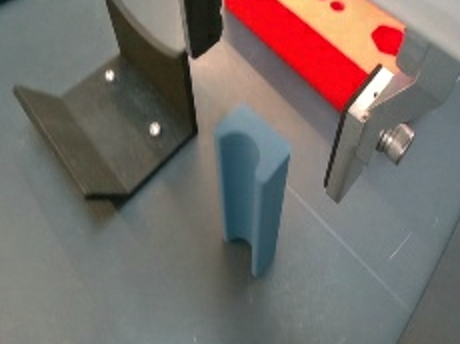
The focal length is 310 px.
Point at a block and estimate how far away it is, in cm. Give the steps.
Pixel: (247, 155)
Opposite edges: (249, 108), (262, 273)
Size in pixels = sqrt((262 - 249)**2 + (273 - 108)**2) = 166 px
Real size ~ 10.4 cm
Distance = focal length * real size / size in pixels = 310 * 10.4 / 166 = 19.4 cm
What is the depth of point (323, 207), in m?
0.263
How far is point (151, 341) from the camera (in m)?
0.214
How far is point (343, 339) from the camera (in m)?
0.217
